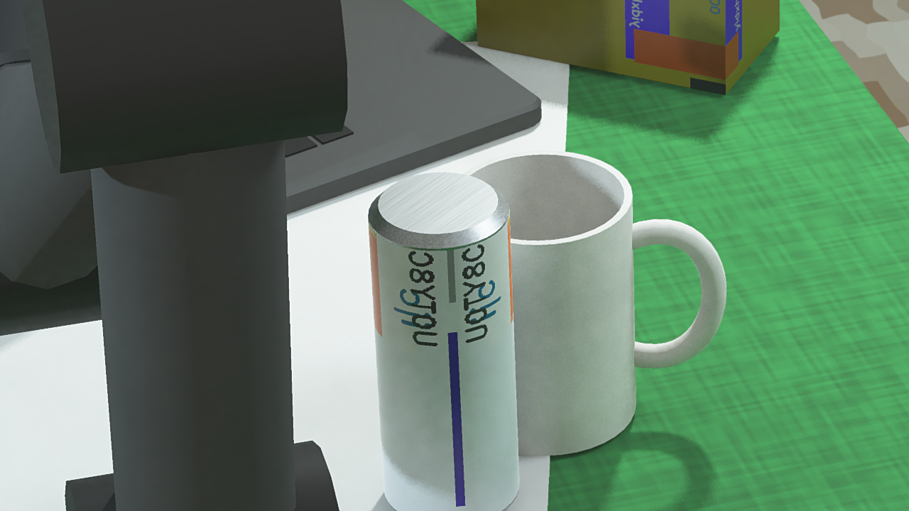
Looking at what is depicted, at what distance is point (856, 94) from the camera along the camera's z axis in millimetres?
1808

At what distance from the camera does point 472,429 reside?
1.50 meters

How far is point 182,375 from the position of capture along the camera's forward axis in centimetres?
121.1

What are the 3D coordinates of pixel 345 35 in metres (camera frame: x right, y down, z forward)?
(-0.051, -0.103, 1.846)

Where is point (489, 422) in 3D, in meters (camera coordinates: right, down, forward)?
(0.013, 0.064, 1.501)

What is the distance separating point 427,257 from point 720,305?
0.520 ft

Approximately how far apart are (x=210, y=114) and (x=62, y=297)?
10.05 inches

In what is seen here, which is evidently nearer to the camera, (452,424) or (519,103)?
(452,424)

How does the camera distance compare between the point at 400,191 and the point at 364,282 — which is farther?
the point at 364,282

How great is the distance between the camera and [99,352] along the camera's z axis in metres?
1.64

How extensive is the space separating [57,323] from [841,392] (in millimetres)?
366

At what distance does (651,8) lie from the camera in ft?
5.91

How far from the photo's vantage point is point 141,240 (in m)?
1.18

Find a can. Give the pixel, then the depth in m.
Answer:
[444,343], 1.475 m

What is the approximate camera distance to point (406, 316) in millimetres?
1473

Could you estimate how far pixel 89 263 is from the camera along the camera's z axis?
1342mm

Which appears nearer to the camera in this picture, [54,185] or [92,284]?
[54,185]

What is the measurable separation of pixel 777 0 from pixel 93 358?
1.311 feet
